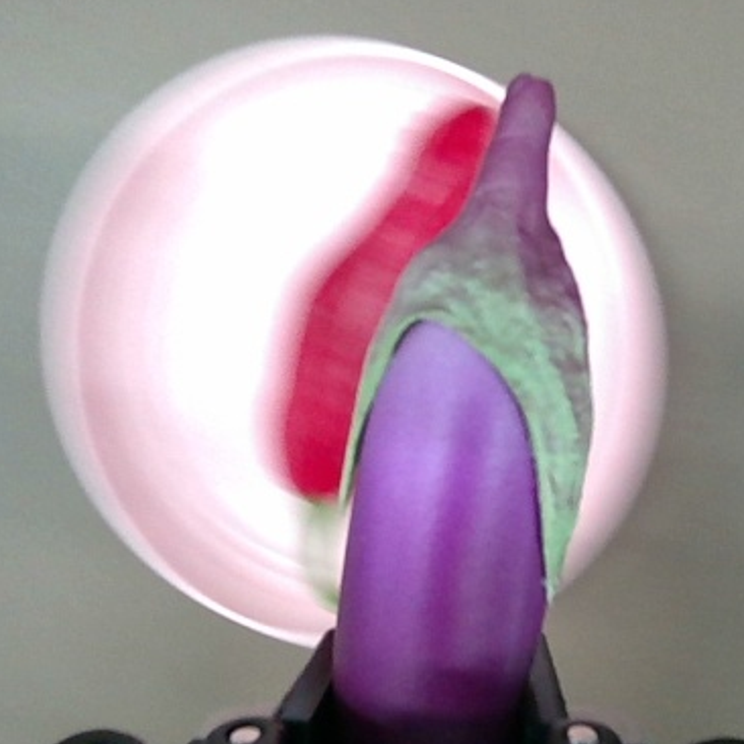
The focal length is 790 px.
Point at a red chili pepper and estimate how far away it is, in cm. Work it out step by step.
Pixel: (346, 305)
Opposite edges: (288, 476), (446, 116)
Apparent size = sqrt((446 - 288)**2 + (476 - 116)**2) = 393 px
Physical size ~ 13.7 cm
Depth = focal length * physical size / apparent size = 790 * 13.7 / 393 = 27.5 cm
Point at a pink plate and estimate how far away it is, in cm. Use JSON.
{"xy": [238, 175], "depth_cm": 27.0}
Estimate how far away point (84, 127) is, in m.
0.282
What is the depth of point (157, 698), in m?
0.312
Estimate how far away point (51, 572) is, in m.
0.309
